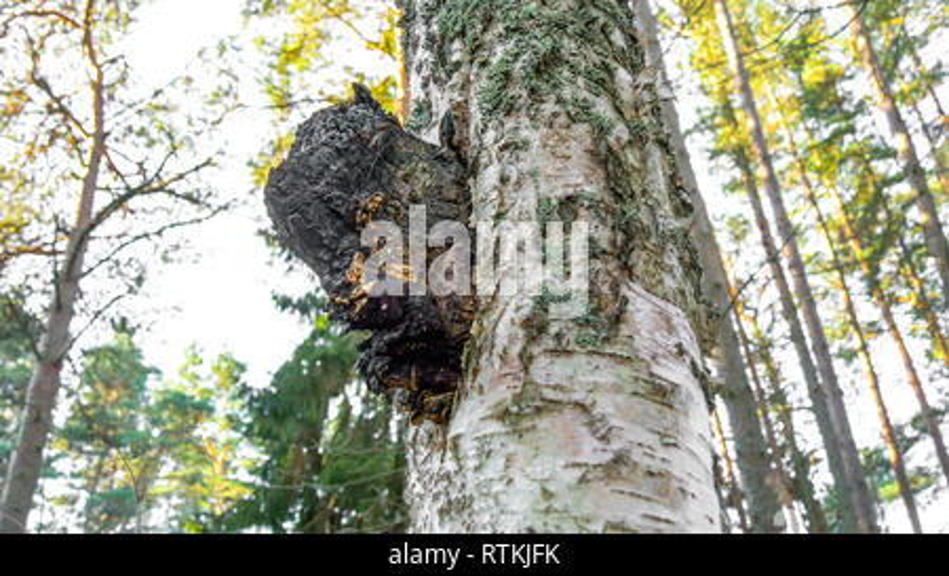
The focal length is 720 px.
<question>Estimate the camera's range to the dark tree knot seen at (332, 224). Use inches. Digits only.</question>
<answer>27.1</answer>
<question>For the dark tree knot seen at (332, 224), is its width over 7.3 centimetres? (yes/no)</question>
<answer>Yes</answer>
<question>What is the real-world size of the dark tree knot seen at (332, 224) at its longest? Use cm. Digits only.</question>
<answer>31.0</answer>
